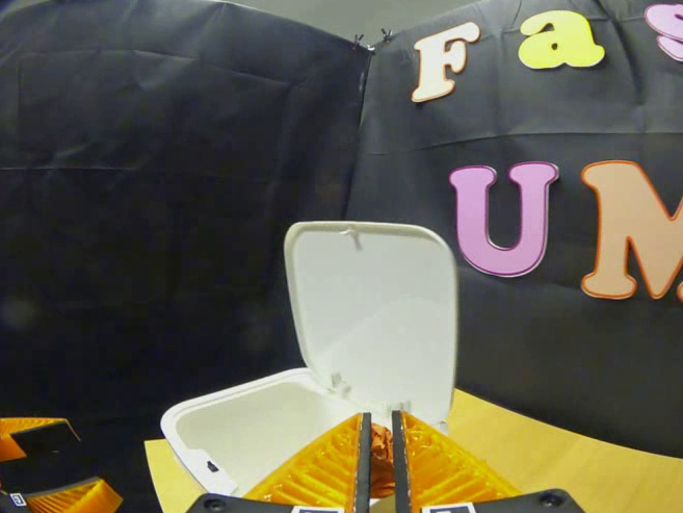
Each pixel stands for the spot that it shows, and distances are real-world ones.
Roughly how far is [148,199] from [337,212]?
0.707 meters

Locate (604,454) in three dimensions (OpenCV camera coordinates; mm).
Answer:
(472, 393, 375)

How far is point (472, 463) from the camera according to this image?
0.081 meters

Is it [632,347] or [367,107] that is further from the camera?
[367,107]

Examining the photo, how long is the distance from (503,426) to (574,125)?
0.749 metres

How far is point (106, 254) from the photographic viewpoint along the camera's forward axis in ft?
3.162

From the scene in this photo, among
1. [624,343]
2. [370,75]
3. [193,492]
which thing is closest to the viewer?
[193,492]

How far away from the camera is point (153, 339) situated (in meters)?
1.018

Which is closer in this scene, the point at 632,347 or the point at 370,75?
the point at 632,347

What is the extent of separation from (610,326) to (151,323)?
1.286 meters

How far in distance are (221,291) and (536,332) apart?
37.91 inches

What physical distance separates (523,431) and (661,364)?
0.315m

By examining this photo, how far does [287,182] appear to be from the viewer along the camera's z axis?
1.207 m

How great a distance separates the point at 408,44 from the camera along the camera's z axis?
3.645ft

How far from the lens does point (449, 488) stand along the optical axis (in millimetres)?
69

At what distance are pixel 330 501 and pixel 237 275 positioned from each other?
1.122 metres

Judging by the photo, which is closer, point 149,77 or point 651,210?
point 651,210

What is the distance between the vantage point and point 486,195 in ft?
2.543

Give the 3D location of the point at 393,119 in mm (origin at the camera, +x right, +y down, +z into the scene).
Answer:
(172, -557, 1119)

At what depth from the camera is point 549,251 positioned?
24.60 inches

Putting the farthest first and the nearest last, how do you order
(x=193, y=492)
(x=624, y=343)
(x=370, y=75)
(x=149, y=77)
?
(x=370, y=75) → (x=149, y=77) → (x=624, y=343) → (x=193, y=492)

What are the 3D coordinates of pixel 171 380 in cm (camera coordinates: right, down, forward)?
(-62.1, 47.4, 103.3)

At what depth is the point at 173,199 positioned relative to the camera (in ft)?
3.485
